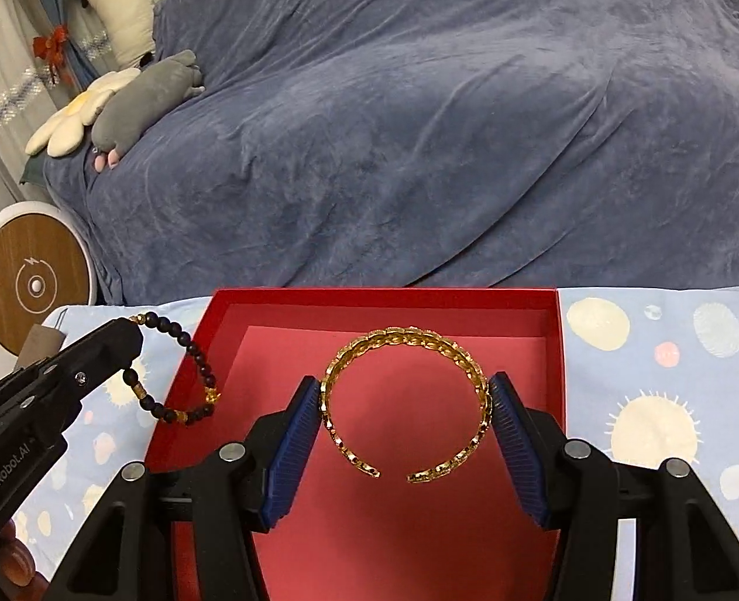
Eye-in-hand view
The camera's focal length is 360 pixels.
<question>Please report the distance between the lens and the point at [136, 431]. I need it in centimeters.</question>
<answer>It's about 26.2 centimeters away.</answer>
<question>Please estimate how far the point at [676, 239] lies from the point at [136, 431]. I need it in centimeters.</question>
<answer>It comes to 86.7 centimeters.</answer>
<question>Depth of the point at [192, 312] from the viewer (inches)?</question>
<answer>The depth is 13.0 inches.</answer>
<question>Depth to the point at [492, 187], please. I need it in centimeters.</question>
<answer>57.7 centimeters, roughly.</answer>
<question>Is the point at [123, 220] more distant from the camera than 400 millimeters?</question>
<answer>yes</answer>
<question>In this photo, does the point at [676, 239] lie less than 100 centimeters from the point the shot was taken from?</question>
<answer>yes</answer>
